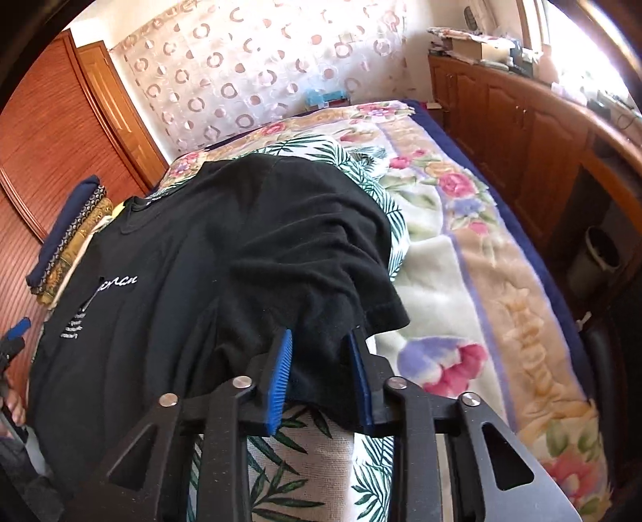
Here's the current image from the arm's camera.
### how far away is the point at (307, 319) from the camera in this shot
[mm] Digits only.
126

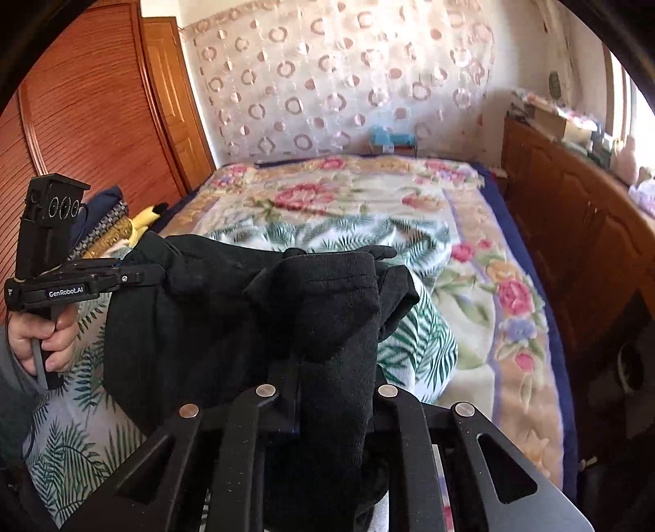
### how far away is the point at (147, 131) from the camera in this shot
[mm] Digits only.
882

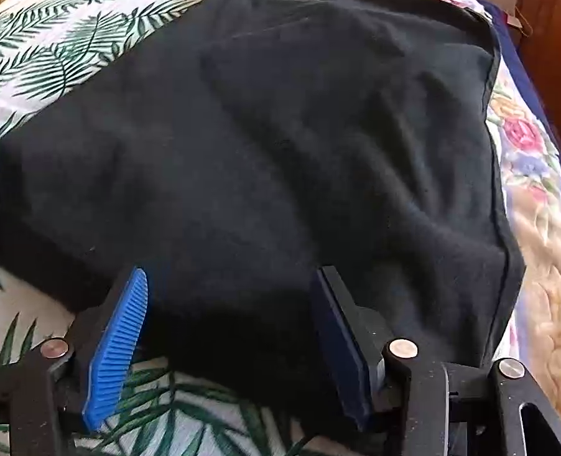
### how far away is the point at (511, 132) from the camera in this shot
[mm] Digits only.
669

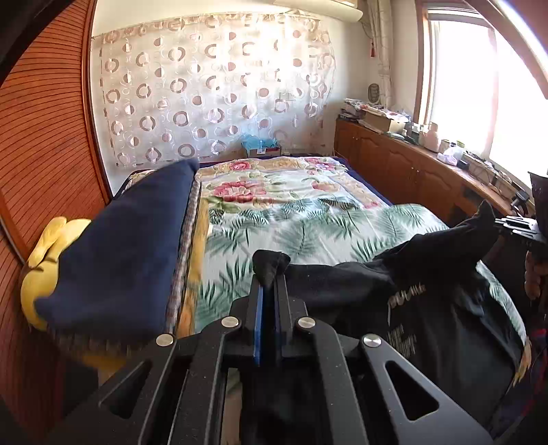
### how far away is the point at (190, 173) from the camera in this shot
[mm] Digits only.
293

